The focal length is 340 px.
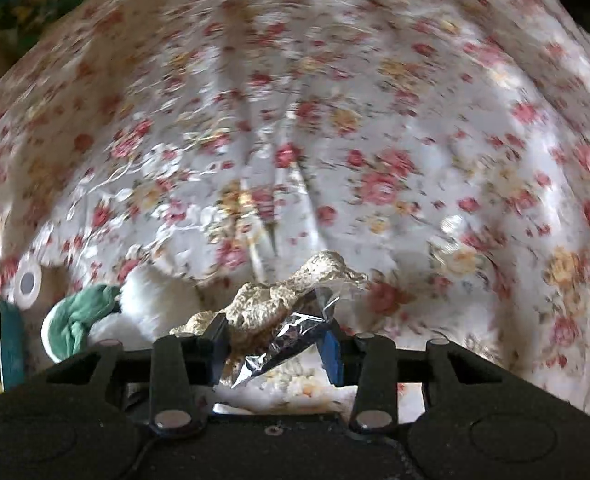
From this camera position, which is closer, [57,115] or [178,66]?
[57,115]

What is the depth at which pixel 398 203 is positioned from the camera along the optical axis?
0.777 feet

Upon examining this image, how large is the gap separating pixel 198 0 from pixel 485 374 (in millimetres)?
529

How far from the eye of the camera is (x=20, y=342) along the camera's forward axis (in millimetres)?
236

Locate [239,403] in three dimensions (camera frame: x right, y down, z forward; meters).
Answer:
(-0.036, 0.108, 0.206)

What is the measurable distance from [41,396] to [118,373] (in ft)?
0.078

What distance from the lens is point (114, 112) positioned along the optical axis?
1.153ft

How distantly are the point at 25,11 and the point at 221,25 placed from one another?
0.563 m

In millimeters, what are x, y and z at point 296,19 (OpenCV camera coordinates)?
(6, -272, 361)

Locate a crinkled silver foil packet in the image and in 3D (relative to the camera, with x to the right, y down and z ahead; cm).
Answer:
(285, 344), at (-0.3, 3.7, 11.9)

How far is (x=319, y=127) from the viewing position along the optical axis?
276mm

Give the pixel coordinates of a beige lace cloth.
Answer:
(290, 293)

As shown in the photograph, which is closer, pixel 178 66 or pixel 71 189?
pixel 71 189

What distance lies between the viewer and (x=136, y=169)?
29.8 cm

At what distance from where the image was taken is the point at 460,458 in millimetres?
44

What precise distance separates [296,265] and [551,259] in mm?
181

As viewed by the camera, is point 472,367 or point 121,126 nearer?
point 472,367

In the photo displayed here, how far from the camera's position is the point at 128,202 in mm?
284

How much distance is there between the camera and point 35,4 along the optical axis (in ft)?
1.527
